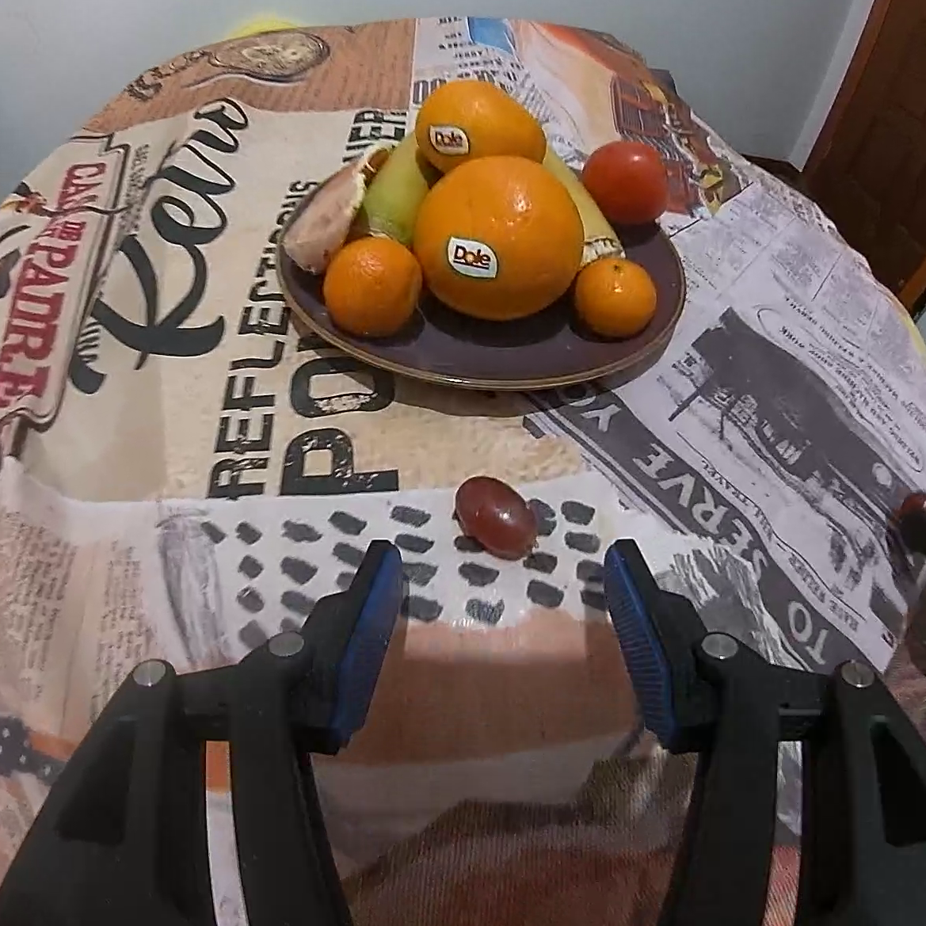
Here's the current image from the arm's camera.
The length of the grape is about 3 cm.
From where the picture was taken, the tablecloth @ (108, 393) is about 16 cm away.
Measured across, the grape comes to 2 cm.
The camera sees the grape at a depth of 14 cm.
